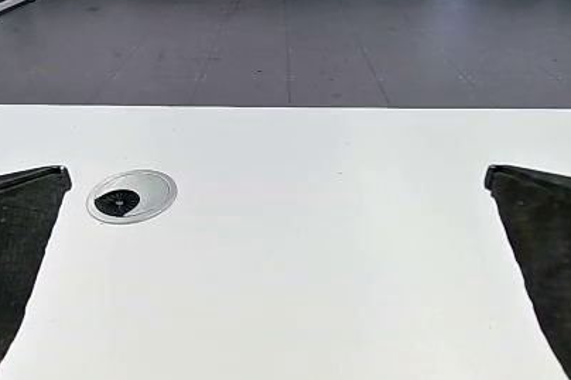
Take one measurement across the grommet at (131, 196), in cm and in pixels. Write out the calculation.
True span ≈ 5.9 cm
Opposite edges: (86, 204), (175, 190)
Apparent span = sqrt((175 - 86)^2 + (204 - 190)^2) = 90 px
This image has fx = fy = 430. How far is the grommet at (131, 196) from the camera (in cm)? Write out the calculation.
Distance = focal length * true span / apparent span = 430 * 5.9 / 90 = 28.2 cm
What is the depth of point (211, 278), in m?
0.237
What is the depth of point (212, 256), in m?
0.252
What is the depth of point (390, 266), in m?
0.247
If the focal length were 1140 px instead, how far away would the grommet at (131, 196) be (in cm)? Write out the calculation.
Distance = focal length * true span / apparent span = 1140 * 5.9 / 90 = 74.7 cm
